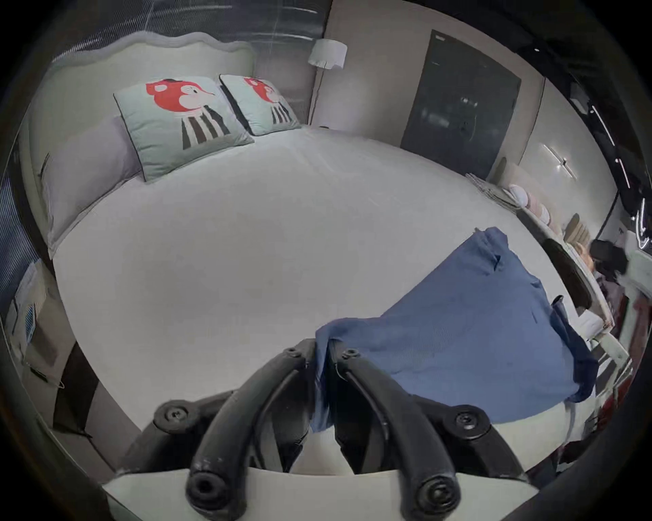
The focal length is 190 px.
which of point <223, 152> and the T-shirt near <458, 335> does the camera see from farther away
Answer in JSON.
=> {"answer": "point <223, 152>"}
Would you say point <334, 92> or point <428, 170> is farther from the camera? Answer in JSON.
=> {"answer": "point <334, 92>"}
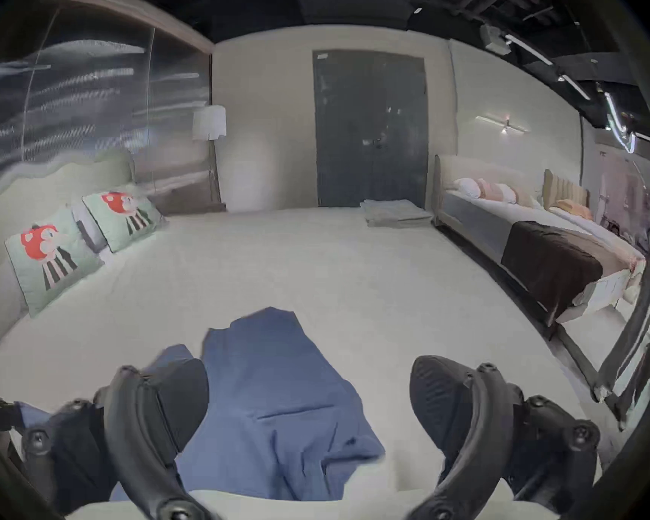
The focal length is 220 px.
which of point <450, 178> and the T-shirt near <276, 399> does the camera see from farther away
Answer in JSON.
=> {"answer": "point <450, 178>"}
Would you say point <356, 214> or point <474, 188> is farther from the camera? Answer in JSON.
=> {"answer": "point <474, 188>"}
